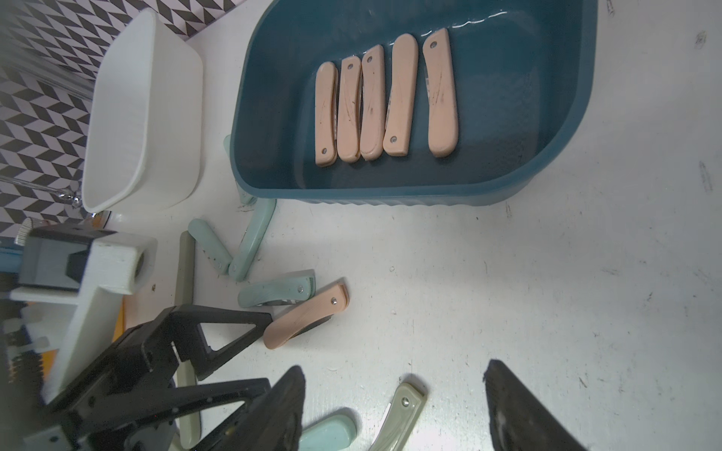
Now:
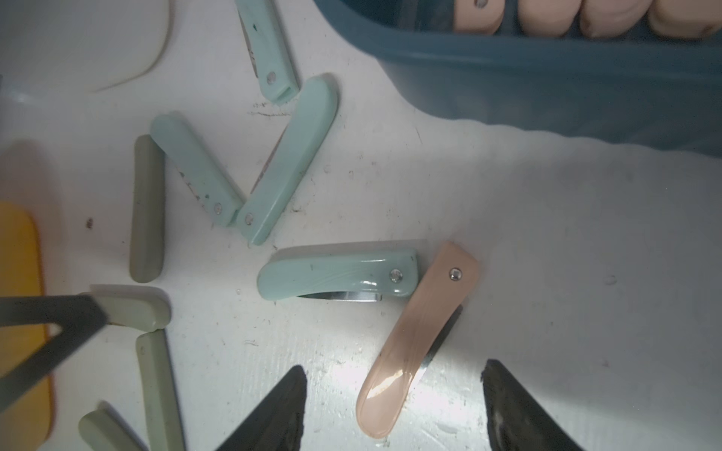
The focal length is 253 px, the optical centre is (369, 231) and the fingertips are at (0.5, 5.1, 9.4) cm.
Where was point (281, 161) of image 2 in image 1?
[249, 234]
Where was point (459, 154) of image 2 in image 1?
[329, 219]
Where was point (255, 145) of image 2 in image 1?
[239, 227]
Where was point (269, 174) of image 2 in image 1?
[244, 242]
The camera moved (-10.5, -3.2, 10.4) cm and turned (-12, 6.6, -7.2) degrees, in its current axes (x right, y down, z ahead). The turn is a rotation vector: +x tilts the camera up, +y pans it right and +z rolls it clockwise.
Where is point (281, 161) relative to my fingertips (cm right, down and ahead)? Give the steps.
Same point in image 1: (249, 234)
Lens distortion: small
Corrected for the turn = (249, 234) rotated by (12, -6.6, 7.2) degrees = (211, 160)
Shift in x = 211 - 281 = -70 px
Pixels from centre = 211 - 369 = -158 px
Depth = (focal length * move right - pixels from centre * move ahead) / shift = (253 * (-10.5) - (-158) * 10.4) / (-70) = (-2656.5 - (-1643.2)) / (-70) = -1013.3 / (-70) = 14.5 cm
Right of the camera ~ -5.1 cm
Down from the camera ~ -3.8 cm
From the fingertips = (right, down, depth) - fingertips = (-5.1, -3.8, 14.5) - (0.5, 5.1, 9.4) = (-5.6, -8.9, 5.1) cm
Between the fingers? no
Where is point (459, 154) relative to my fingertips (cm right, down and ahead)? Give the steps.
Same point in image 1: (329, 219)
Lens distortion: small
Corrected for the turn = (329, 219) rotated by (12, -6.6, 7.2) degrees = (302, 156)
Shift in x = 302 - 459 = -157 px
Pixels from centre = 302 - 369 = -67 px
Depth = (focal length * move right - pixels from centre * move ahead) / shift = (253 * (-10.5) - (-67) * 10.4) / (-157) = (-2656.5 - (-696.8)) / (-157) = -1959.7 / (-157) = 12.5 cm
Right of the camera ~ 4.4 cm
Down from the camera ~ -3.6 cm
From the fingertips = (right, down, depth) - fingertips = (4.4, -3.6, 12.5) - (0.5, 5.1, 9.4) = (3.9, -8.7, 3.1) cm
Between the fingers? no
